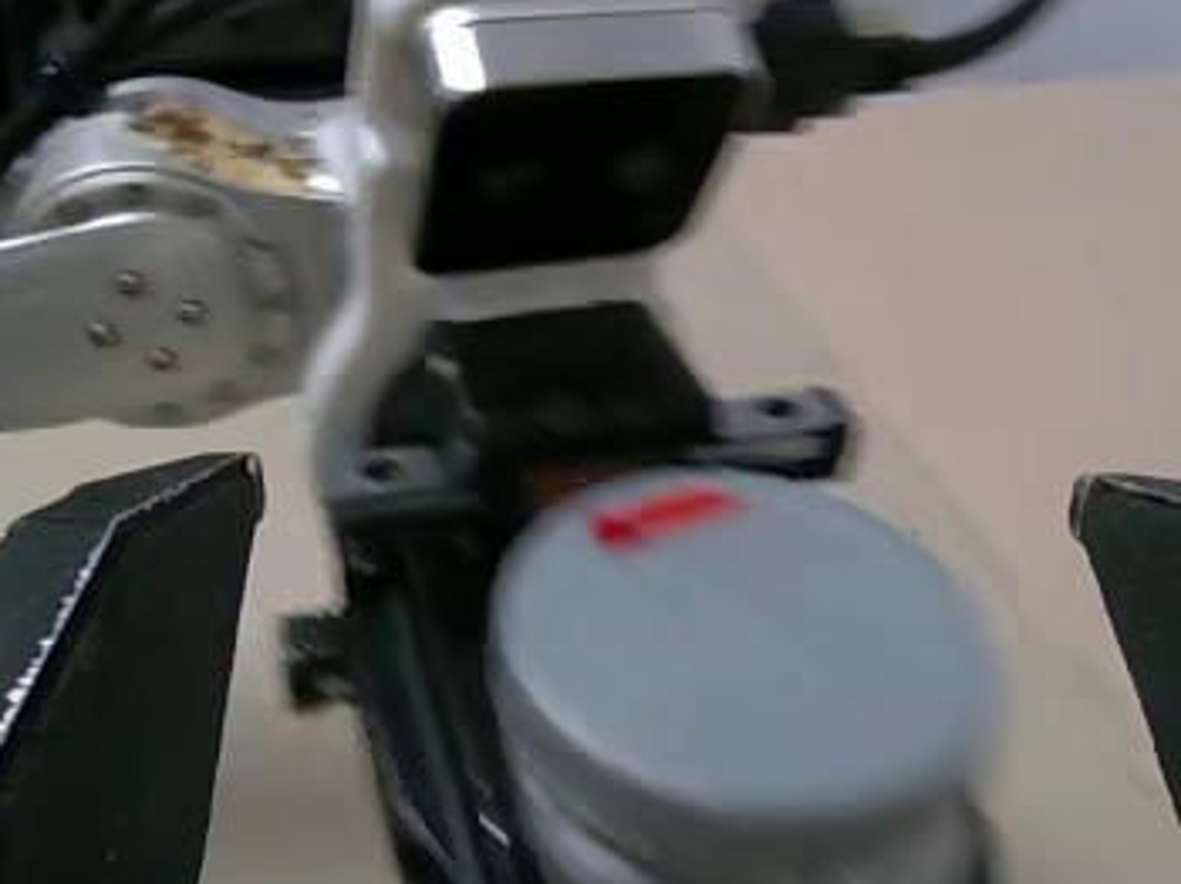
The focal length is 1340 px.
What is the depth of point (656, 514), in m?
0.138
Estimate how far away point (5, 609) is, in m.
0.070
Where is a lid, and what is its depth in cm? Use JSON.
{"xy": [740, 676], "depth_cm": 11.5}
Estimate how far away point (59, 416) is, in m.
0.251
